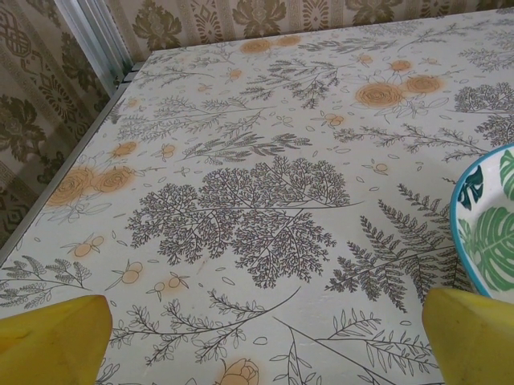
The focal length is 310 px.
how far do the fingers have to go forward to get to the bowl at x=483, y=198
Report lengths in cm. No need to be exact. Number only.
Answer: 6
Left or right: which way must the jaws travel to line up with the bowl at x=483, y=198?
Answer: right
